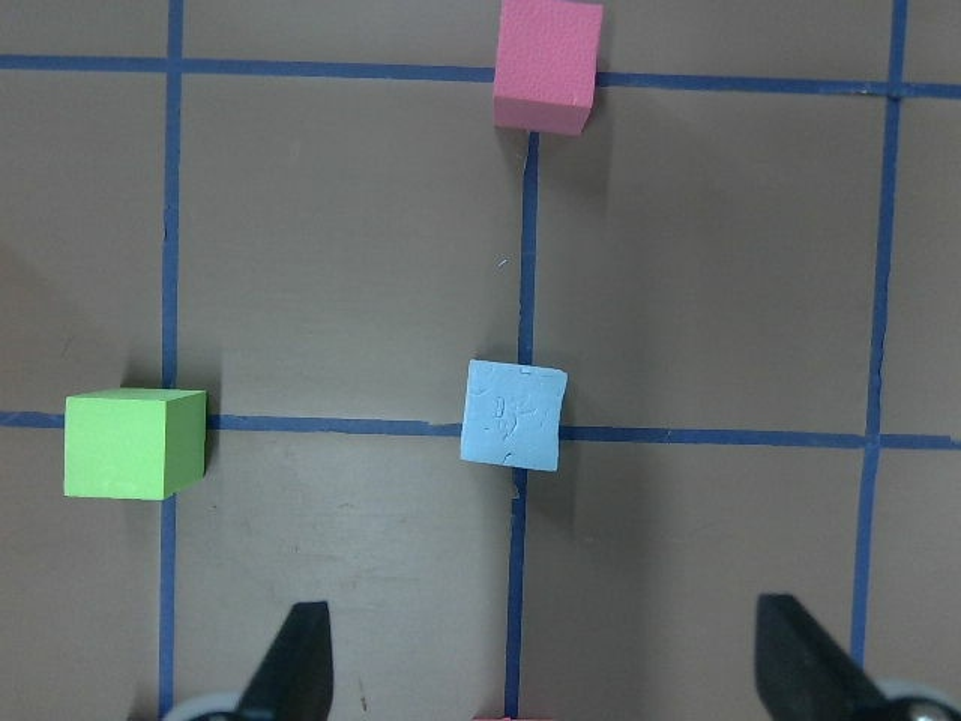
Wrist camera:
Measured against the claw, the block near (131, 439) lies left.
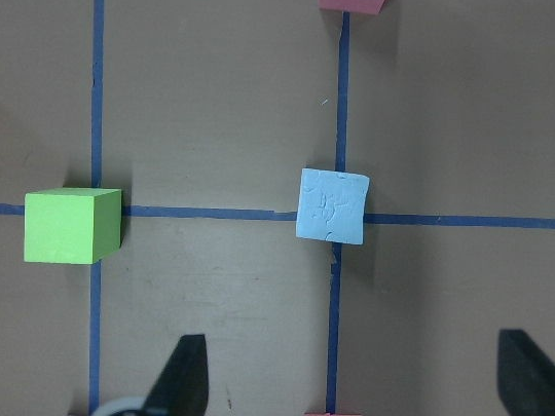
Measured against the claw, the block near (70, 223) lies left.
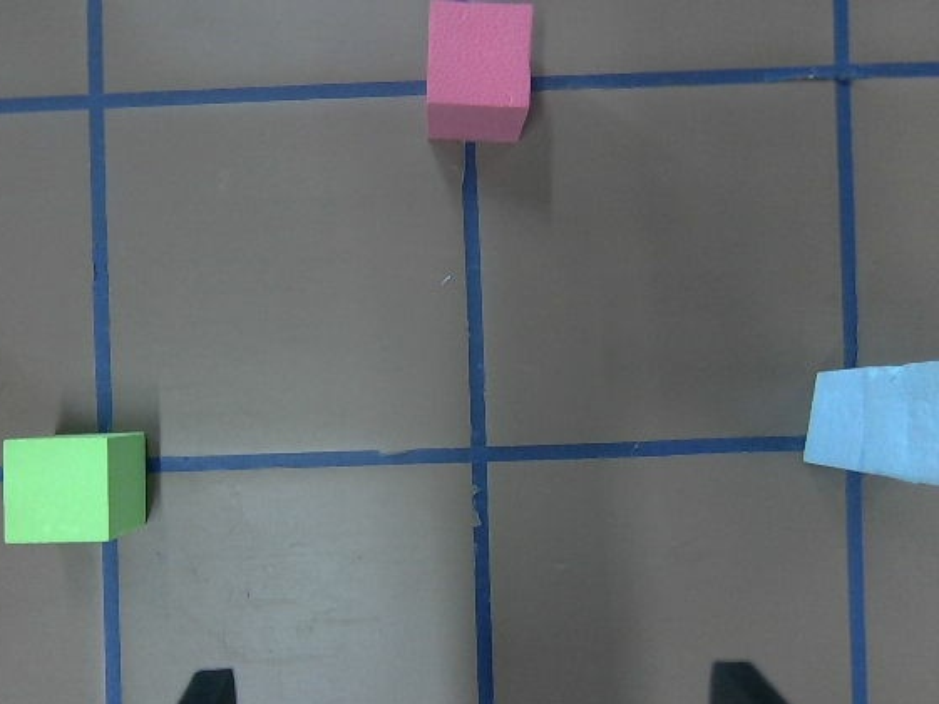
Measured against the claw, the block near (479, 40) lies right.
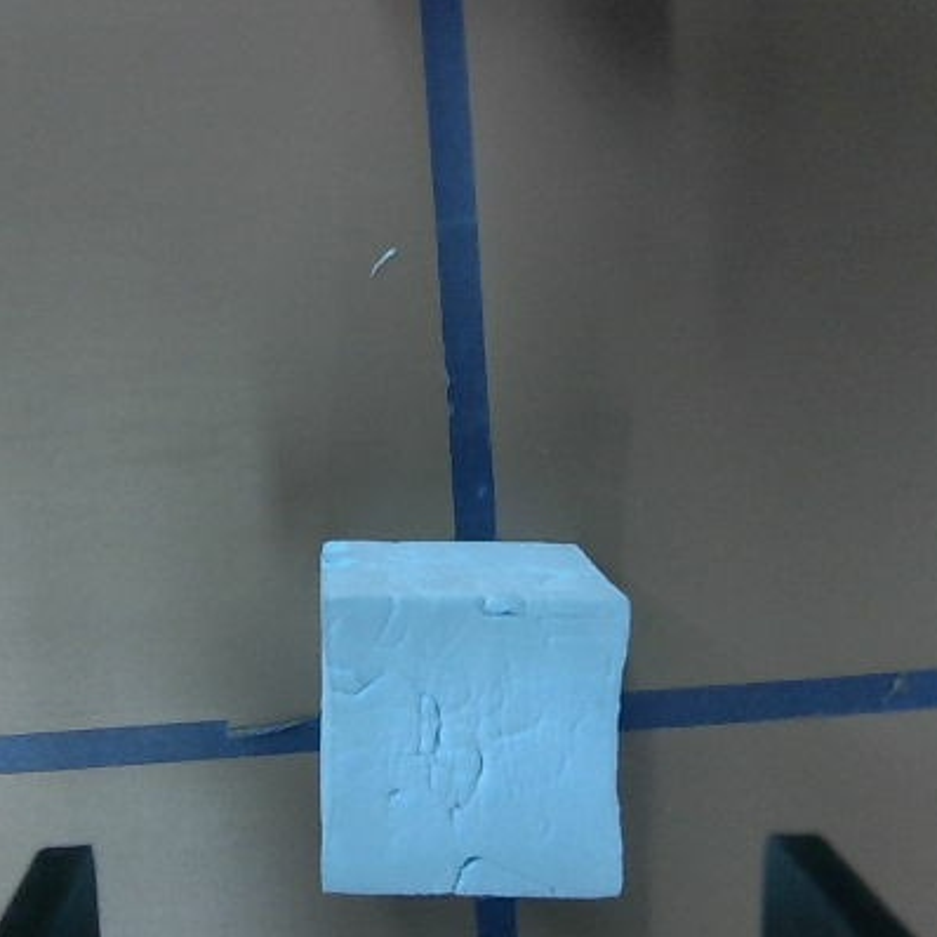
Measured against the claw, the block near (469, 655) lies right.
